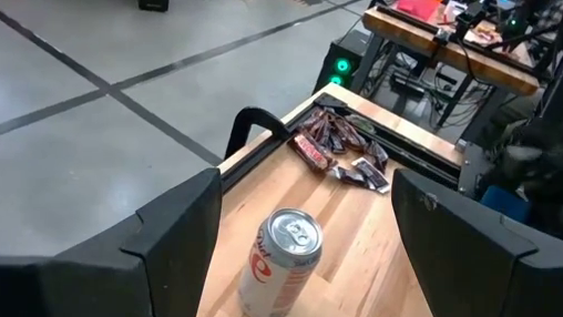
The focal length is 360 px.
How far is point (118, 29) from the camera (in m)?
2.756
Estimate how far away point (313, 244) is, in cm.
33.5
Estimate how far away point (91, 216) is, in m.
1.410
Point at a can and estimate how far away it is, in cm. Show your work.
Location: (287, 248)
Opposite edges: (249, 254), (308, 277)
Apparent size = √((308 − 249)² + (277 − 254)²) = 63 px
Actual size ≈ 6.0 cm
Distance = focal length × actual size ÷ apparent size = 360 × 6.0 ÷ 63 = 34.3 cm
